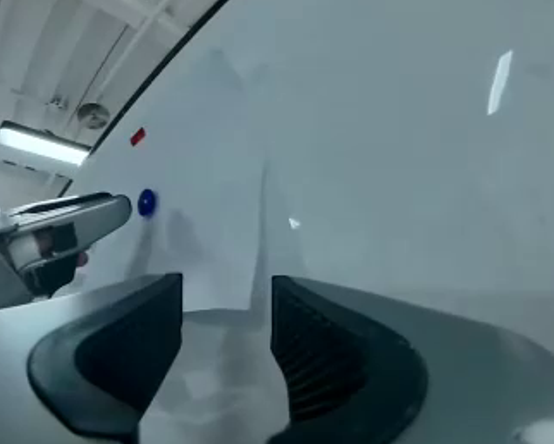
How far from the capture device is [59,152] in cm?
123.3

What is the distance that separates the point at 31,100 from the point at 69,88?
1.097 feet

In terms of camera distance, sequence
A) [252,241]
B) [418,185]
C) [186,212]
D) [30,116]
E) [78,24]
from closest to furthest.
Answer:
[418,185]
[252,241]
[186,212]
[78,24]
[30,116]

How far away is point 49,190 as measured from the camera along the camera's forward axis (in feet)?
6.382

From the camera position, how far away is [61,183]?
2.028m

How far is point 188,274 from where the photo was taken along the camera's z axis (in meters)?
0.214

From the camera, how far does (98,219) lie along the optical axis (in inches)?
6.95

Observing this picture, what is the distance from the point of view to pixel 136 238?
0.867 feet

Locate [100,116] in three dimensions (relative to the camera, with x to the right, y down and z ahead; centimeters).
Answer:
(-98.5, -55.9, 115.3)

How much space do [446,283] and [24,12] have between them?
6.049 feet

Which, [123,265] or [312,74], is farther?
[123,265]

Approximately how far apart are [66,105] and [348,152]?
207.7 cm

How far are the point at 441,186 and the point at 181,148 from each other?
218mm

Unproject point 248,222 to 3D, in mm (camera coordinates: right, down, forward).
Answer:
(-20, 1, 187)

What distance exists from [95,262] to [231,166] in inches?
10.71

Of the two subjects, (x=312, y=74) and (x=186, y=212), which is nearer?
(x=312, y=74)

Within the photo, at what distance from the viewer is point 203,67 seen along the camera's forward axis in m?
0.236

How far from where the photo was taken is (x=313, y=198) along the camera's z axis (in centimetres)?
16.2

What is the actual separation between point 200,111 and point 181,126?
0.098ft

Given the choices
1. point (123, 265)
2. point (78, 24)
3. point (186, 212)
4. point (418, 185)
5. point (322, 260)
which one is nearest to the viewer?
point (418, 185)

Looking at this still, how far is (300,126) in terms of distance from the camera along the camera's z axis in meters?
0.171

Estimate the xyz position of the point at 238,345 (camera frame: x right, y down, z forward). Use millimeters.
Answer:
(-24, 86, 181)

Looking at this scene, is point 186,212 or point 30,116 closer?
point 186,212
